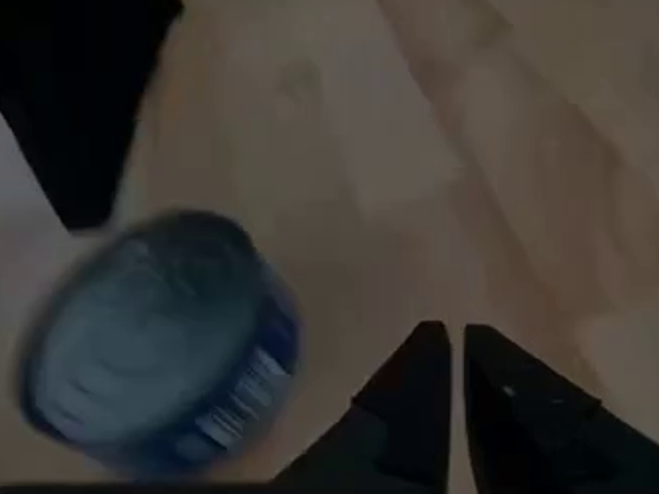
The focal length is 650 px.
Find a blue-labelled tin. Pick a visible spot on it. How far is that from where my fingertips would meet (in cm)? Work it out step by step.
Where the fingertips would meet: at (466, 357), depth ≈ 11.0 cm
Blue-labelled tin: at (156, 365), depth ≈ 18.8 cm
Forward = object depth - fingertip depth = 18.8 - 11.0 = 7.8 cm
Right of the fingertips ≈ -8.3 cm
Down from the fingertips ≈ 1.6 cm
Distance = sqrt(forward^2 + right^2 + down^2) = sqrt(7.8^2 + (-8.3)^2 + 1.6^2) = 11.5 cm
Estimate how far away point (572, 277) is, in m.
0.203
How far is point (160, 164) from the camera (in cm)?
31.3
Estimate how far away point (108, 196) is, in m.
0.208
